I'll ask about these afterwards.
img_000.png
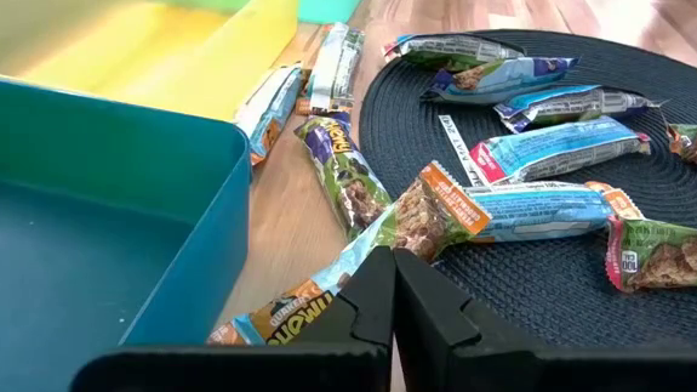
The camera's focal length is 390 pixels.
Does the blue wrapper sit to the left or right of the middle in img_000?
right
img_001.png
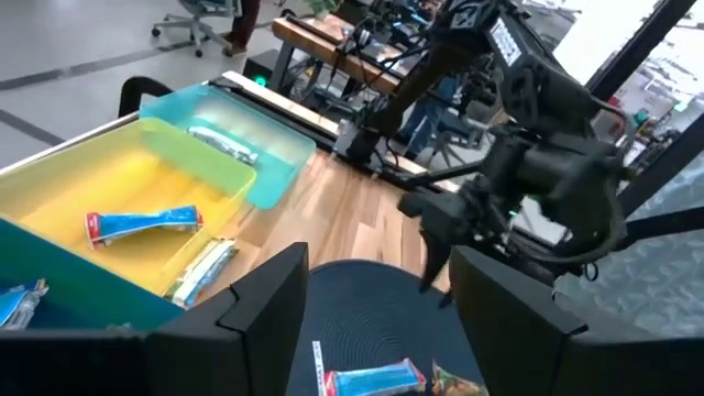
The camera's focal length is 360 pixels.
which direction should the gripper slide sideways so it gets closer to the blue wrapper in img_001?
left
